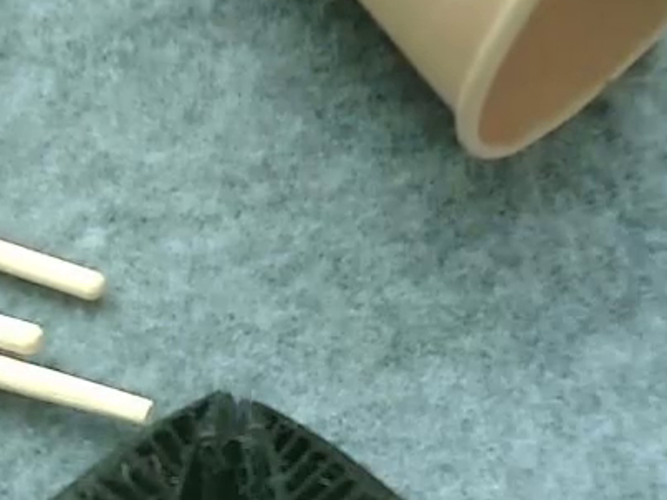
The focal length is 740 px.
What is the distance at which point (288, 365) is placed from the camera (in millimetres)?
139

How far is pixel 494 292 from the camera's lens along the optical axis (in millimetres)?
140

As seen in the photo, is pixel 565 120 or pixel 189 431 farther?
pixel 565 120

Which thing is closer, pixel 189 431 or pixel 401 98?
pixel 189 431

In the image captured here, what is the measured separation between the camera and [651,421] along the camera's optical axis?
5.28 inches

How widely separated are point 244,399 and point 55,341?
3.9 cm

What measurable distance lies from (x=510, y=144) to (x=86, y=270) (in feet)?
0.265

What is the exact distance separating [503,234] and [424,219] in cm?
1.5

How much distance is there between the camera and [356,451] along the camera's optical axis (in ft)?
0.446

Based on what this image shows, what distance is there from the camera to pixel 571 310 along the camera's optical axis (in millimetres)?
139

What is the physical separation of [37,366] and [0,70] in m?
0.063

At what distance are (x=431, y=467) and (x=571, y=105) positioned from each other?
2.76 inches

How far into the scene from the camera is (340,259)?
0.142m

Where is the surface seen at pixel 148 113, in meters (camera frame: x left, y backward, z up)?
(0.037, -0.150, 0.028)

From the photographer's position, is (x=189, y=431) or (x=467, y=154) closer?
(x=189, y=431)

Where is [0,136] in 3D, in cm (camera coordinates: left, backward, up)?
(6.8, -15.0, 2.3)

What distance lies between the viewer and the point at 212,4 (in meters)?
0.154

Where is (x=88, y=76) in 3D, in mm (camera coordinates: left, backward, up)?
(50, -152, 35)

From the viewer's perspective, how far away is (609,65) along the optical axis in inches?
5.53

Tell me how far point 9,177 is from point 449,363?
94mm

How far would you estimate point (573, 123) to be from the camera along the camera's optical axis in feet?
0.476
